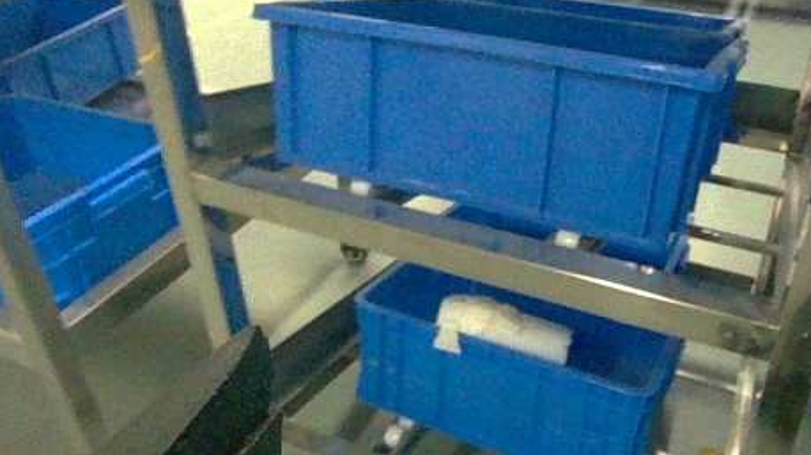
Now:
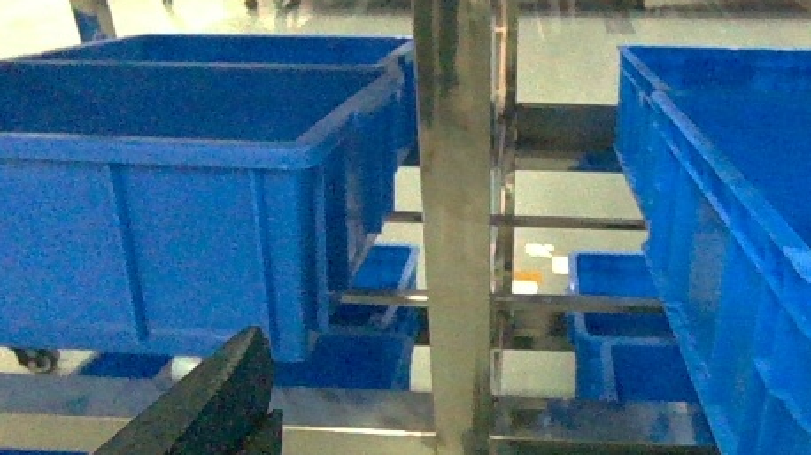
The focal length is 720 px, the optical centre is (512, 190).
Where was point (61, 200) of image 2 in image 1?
[511, 92]
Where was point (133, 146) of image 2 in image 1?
[581, 56]
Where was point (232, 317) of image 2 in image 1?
[615, 209]
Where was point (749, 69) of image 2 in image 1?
out of view
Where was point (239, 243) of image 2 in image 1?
[638, 146]
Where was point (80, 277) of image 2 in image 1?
[507, 154]
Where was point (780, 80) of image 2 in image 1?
out of view
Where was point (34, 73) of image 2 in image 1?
[441, 7]
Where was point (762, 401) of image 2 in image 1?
out of view
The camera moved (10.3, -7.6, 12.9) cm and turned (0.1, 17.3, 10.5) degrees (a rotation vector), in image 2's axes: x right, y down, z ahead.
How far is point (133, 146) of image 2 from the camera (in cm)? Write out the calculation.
Same point in image 1: (581, 56)
Lens distortion: small
With the camera's turn undone = (581, 56) rotated by (-0.1, -17.3, -10.5) degrees = (336, 64)
Disparity in x = 336 − 133 = 203 px
Pixels from centre = 336 − 512 = -176 px
Depth = (focal length × move right − pixels from centre × move ahead) ÷ disparity = (720 × 10.3 − (-176) × 12.9) ÷ 203 = (7416 − (-2270.4)) ÷ 203 = 9686.4 ÷ 203 = 47.7 cm
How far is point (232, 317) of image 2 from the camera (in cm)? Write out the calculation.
Same point in image 1: (615, 209)
Lens distortion: small
With the camera's turn undone = (615, 209) rotated by (-0.1, -17.3, -10.5) degrees = (399, 211)
Disparity in x = 399 − 232 = 167 px
Pixels from centre = 399 − 512 = -113 px
Depth = (focal length × move right − pixels from centre × move ahead) ÷ disparity = (720 × 10.3 − (-113) × 12.9) ÷ 167 = (7416 − (-1457.7)) ÷ 167 = 8873.7 ÷ 167 = 53.1 cm
